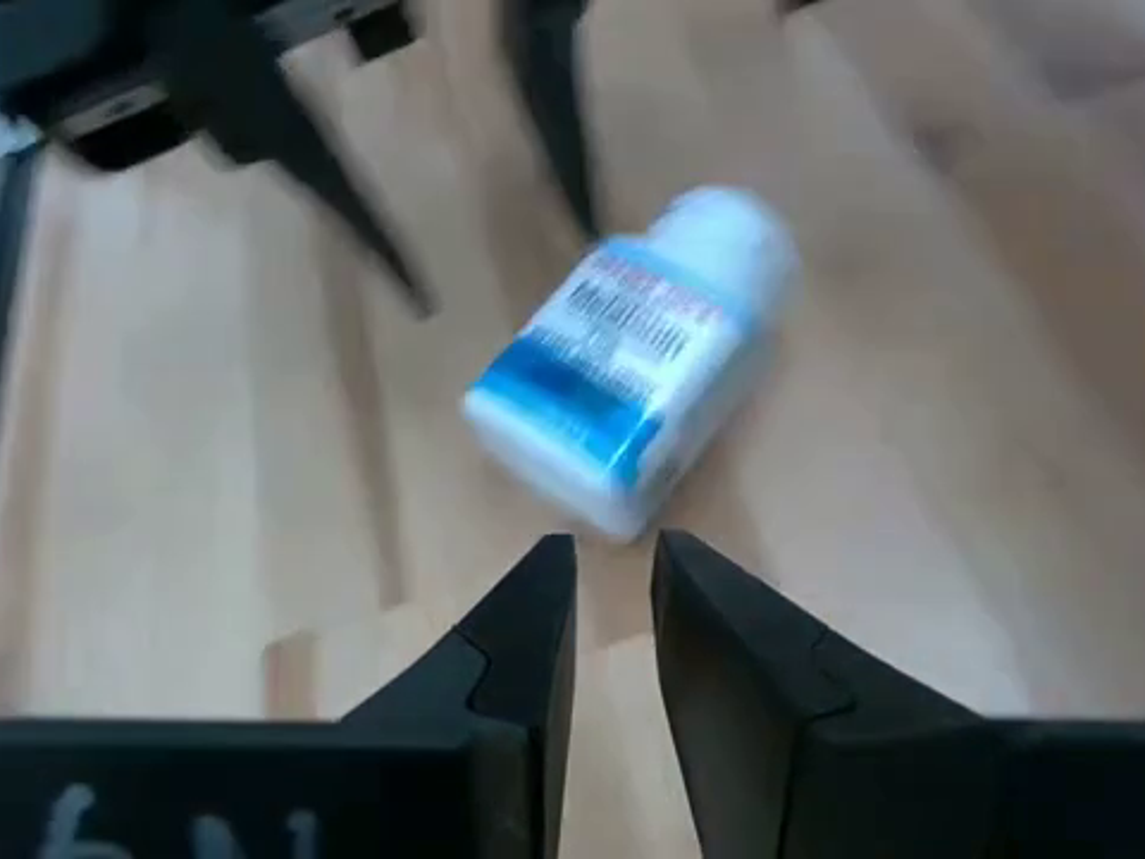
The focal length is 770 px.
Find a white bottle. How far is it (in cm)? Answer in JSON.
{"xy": [609, 392], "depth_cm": 17.4}
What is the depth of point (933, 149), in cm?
23.7
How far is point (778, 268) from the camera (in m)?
0.197
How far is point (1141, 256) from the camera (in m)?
0.204
